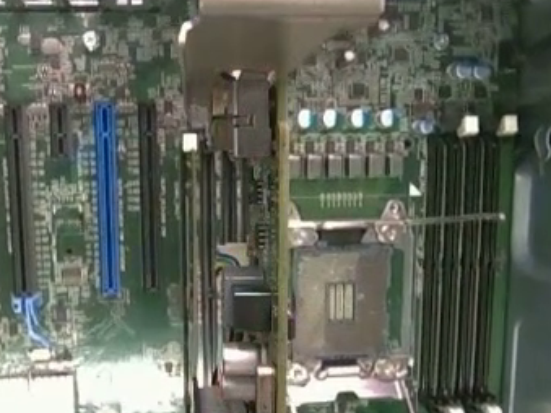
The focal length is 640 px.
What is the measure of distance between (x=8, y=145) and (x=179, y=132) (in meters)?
0.080

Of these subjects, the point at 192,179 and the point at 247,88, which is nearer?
the point at 247,88

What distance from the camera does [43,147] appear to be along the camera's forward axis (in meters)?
0.294

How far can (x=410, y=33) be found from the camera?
0.329 m

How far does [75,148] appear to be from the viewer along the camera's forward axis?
0.297 m

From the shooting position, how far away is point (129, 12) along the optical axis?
0.983 ft

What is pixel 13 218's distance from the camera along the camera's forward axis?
288 millimetres

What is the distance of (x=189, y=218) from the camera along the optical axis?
31.0 centimetres

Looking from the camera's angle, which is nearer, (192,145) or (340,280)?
(192,145)

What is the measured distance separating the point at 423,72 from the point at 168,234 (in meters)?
0.149

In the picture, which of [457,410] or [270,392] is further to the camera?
[457,410]

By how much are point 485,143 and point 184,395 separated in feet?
0.646

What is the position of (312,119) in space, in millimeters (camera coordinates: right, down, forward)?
(17, -42, 320)

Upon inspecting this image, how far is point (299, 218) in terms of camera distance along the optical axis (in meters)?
0.323

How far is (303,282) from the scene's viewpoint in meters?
0.324

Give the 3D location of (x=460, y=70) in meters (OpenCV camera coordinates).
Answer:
(0.089, -0.065, 0.330)

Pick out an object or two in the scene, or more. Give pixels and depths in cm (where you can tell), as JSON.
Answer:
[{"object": "green motherboard", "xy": [67, 343], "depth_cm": 30.2}, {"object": "processor socket", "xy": [342, 295], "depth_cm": 33.0}, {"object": "gpu", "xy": [239, 295]}]

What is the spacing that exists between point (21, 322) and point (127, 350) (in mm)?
53
